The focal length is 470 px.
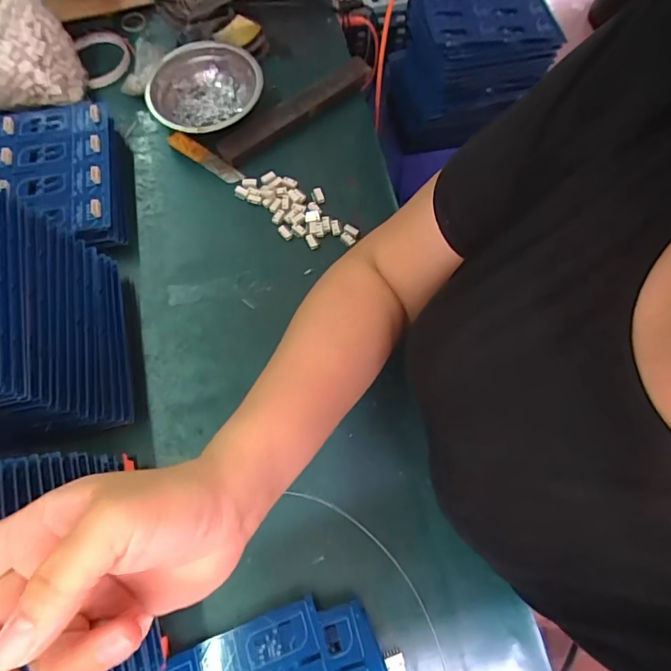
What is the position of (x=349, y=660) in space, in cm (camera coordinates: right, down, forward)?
(1.1, 24.6, 35.4)

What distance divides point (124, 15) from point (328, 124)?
32.8cm

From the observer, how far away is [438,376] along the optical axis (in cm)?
27.9

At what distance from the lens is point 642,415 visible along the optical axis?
196mm

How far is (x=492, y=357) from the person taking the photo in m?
0.248

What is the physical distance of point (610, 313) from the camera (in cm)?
21.0

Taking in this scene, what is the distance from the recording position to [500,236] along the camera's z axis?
0.252 m

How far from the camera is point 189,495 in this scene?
0.658 ft

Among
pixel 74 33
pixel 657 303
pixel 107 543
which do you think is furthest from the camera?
pixel 74 33

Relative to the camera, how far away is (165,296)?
0.477 metres

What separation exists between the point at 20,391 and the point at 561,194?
0.344 m

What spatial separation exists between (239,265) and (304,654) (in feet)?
1.157

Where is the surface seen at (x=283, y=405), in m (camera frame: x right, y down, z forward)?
(-0.029, 0.040, 0.264)

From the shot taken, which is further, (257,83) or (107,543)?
(257,83)

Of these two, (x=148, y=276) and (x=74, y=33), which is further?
(x=74, y=33)

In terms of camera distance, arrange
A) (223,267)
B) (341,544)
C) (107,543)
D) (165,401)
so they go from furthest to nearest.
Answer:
(223,267) → (165,401) → (341,544) → (107,543)

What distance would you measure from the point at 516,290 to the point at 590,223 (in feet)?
0.147

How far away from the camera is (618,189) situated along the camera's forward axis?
0.670ft

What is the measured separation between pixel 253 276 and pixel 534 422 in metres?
0.331

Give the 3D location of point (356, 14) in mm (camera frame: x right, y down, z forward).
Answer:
(36, -548, 797)

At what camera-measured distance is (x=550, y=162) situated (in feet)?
0.762

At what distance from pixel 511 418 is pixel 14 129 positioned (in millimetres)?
580

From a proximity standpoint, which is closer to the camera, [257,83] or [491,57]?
[257,83]
